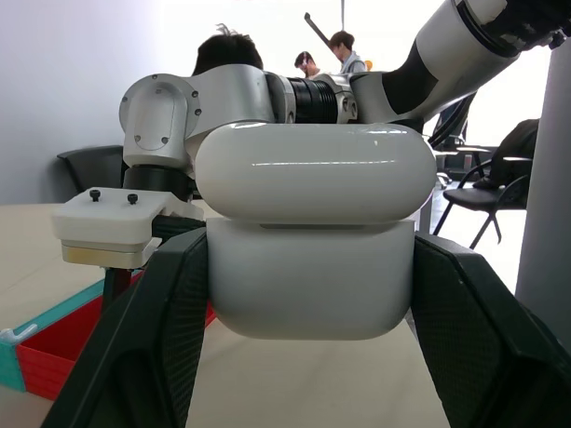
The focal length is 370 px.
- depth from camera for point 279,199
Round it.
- The depth is 3 inches.
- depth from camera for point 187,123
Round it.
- The depth is 10 inches.
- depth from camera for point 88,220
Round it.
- The depth is 7 inches.
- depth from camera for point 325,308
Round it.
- The depth is 3 inches.
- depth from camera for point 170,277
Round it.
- The depth is 3 inches.
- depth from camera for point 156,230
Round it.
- The depth is 8 inches.
